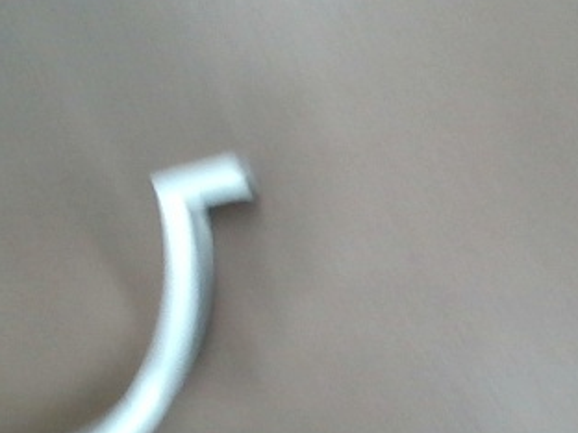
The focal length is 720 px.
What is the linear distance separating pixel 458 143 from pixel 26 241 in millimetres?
144

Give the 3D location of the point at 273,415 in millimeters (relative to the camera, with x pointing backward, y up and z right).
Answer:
(-241, -68, -5)

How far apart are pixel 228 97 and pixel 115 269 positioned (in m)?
0.07

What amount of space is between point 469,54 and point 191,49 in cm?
8.7

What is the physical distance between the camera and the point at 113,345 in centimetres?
24.1

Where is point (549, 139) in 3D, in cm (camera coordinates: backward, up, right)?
(-22.9, 2.5, 8.4)

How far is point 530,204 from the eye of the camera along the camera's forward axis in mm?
231

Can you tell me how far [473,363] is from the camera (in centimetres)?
23.6

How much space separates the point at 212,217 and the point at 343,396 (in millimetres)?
75

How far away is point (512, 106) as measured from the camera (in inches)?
9.01

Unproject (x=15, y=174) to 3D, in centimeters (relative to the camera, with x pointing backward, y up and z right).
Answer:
(-23.7, 1.3, -8.7)

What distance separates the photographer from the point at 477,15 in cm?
22.7

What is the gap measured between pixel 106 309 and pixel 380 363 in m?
0.09

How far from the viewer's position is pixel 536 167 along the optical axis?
0.23 m

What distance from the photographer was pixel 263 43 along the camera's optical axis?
9.09 inches

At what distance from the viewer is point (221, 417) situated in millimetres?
242

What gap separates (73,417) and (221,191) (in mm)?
99

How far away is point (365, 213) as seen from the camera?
23.4 cm
